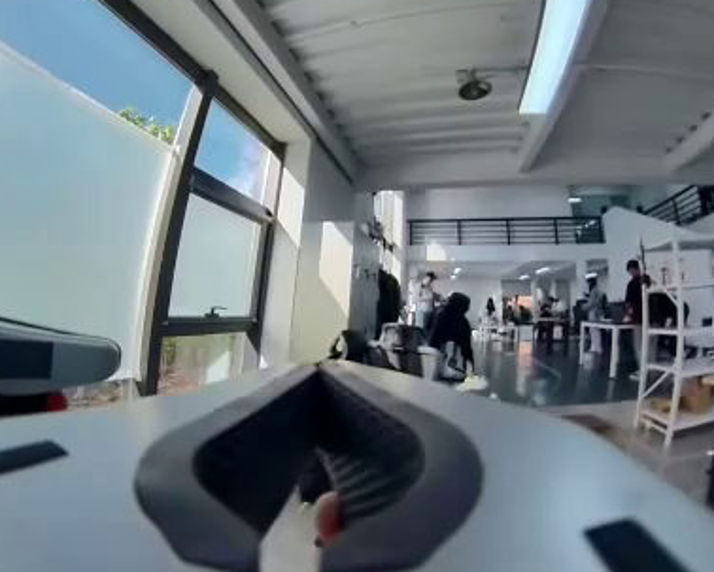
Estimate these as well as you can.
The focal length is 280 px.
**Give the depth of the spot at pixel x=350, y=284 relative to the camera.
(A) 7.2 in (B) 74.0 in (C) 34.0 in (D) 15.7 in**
B

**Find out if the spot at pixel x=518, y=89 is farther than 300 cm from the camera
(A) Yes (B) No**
B

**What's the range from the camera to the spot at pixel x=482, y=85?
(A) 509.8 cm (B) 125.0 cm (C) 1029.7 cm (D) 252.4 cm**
B

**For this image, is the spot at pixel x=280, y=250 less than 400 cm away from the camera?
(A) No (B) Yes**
B

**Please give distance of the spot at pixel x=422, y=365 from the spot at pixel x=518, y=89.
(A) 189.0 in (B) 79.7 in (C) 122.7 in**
B

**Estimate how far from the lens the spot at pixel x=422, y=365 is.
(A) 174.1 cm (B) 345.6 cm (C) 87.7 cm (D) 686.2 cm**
A

